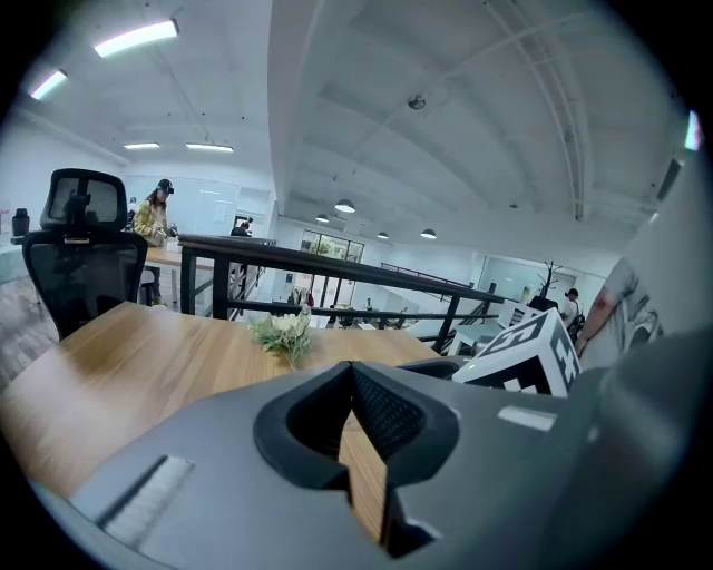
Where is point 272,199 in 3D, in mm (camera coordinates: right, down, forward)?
(-2431, -2472, 4396)

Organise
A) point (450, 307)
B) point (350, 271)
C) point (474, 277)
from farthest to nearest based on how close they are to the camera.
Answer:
point (474, 277) > point (450, 307) > point (350, 271)

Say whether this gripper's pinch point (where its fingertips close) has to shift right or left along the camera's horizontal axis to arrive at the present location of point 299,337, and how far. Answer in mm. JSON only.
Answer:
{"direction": "left", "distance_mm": 165}

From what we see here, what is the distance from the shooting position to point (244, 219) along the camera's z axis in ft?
14.872

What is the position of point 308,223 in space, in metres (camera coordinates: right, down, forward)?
(-2.005, -2.590, 6.886)

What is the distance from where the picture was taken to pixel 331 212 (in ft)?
22.004

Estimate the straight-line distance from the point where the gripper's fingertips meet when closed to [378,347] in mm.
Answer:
520

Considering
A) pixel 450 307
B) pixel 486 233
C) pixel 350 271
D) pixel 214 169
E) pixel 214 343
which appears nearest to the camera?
pixel 214 343

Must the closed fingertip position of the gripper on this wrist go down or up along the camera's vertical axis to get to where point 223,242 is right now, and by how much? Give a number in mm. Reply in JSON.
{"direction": "up", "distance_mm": 205}

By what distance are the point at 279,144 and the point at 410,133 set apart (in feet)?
8.662

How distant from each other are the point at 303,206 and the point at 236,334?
6.943 meters

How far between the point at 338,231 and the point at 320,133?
4.540m

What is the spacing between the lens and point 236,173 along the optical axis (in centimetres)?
378.6

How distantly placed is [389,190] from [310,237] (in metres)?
3.765

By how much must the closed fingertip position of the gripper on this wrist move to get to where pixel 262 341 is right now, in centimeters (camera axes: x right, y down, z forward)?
(-26.4, 10.9, 30.9)

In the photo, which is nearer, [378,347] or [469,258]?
[378,347]

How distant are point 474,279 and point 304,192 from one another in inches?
303.17

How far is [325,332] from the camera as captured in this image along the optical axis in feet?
2.005

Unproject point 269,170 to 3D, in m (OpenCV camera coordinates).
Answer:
(-2.504, -3.298, 4.078)

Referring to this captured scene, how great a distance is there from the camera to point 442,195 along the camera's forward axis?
475.3cm

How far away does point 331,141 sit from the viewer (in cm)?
336.8

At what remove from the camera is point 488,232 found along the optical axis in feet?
16.745

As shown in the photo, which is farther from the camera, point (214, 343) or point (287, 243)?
point (287, 243)

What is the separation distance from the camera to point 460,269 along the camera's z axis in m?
5.899

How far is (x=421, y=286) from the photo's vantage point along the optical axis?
95.3 centimetres

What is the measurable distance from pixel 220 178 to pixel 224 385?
600.9cm

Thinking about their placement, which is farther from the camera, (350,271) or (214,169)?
(214,169)
